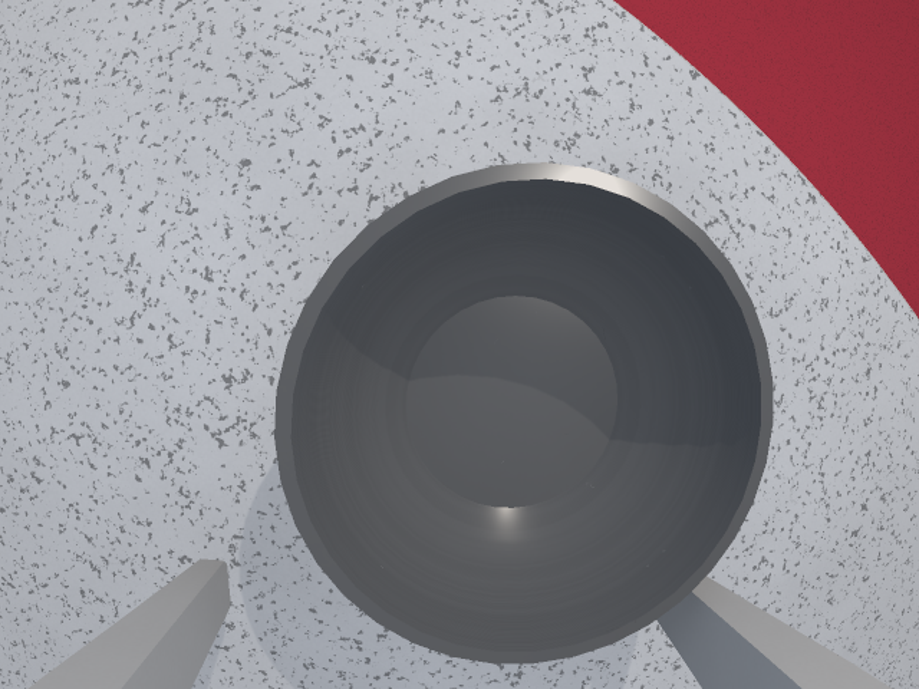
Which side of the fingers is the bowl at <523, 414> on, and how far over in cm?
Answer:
1.8 centimeters right
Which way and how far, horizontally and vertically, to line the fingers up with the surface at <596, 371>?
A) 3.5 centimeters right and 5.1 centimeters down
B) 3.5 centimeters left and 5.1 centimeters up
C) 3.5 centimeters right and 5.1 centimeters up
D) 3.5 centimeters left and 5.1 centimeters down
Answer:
C
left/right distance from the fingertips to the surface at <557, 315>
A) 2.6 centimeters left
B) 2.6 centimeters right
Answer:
B
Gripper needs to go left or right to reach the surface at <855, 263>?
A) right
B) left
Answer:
A
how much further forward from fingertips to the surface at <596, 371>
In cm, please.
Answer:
0.6 centimeters
